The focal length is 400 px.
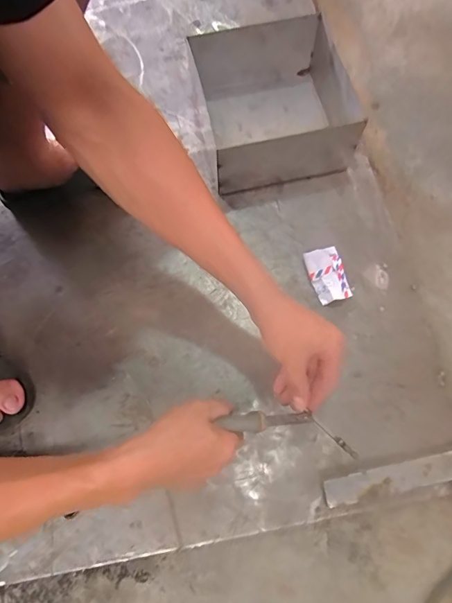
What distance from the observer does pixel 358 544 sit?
1.610 feet

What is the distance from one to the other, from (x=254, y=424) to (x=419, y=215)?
1.428ft

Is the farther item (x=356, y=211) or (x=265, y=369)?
(x=356, y=211)

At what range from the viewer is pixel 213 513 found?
46.9 cm

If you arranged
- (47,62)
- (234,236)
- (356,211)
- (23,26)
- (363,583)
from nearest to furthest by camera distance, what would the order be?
1. (23,26)
2. (47,62)
3. (234,236)
4. (363,583)
5. (356,211)

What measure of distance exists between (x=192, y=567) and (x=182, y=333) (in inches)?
11.07

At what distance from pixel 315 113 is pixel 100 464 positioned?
58.1 centimetres

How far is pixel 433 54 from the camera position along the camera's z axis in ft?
2.40

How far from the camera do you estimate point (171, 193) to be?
362mm

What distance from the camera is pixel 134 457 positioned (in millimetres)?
334

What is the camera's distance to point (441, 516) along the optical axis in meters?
0.50

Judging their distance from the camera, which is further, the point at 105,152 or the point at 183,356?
the point at 183,356

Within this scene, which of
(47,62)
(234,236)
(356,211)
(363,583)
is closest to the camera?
(47,62)

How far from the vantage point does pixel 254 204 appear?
595mm

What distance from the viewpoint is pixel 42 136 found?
1.735 feet

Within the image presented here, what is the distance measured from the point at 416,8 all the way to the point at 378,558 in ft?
2.95

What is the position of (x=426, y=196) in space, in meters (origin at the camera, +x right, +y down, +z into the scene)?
(0.311, -0.163, 0.630)

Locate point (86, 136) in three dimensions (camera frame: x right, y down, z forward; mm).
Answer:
(-117, -138, 338)

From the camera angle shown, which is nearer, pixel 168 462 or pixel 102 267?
pixel 168 462

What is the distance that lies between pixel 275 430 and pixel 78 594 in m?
0.30

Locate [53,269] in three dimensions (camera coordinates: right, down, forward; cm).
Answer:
(-24.5, -4.5, 57.4)

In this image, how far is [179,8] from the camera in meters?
0.71

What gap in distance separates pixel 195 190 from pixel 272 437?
30.3 cm
